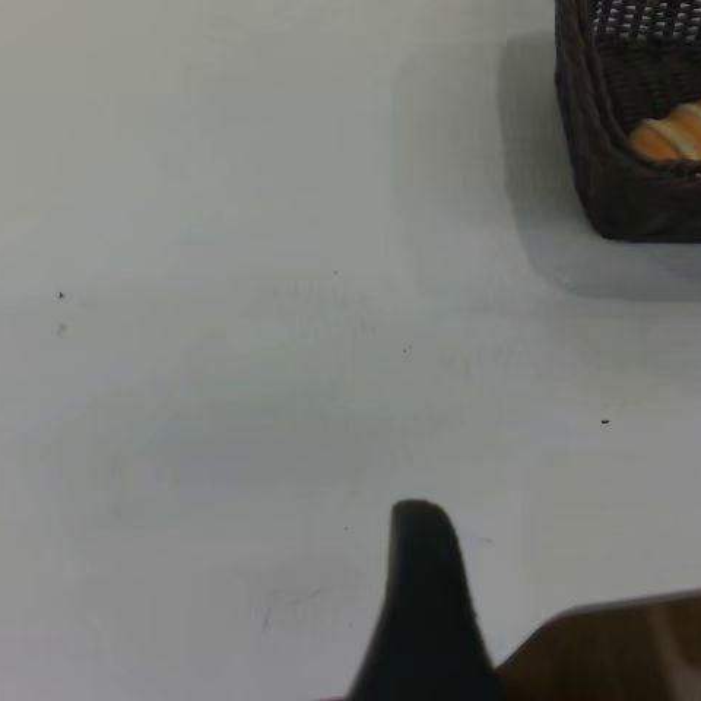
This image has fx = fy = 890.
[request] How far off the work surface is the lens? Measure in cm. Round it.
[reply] approximately 42 cm
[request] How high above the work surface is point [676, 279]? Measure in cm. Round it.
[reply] approximately 0 cm
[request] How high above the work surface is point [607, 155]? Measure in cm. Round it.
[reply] approximately 9 cm
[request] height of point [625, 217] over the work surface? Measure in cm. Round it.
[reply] approximately 3 cm
